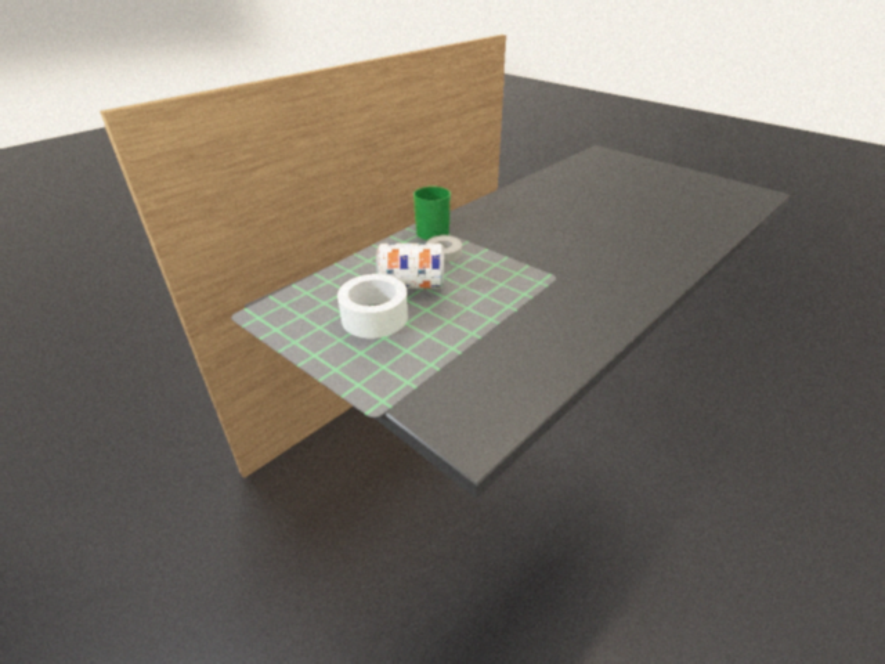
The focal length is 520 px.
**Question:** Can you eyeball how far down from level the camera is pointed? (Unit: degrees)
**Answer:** 38

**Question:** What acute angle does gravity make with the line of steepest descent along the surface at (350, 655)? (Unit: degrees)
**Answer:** 90

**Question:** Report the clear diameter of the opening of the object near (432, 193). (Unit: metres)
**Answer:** 0.07

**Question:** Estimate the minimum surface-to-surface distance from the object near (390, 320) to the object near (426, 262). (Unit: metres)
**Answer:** 0.01

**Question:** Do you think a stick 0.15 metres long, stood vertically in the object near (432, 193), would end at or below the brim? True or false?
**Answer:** false

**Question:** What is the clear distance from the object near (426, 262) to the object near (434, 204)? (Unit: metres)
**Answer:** 0.12

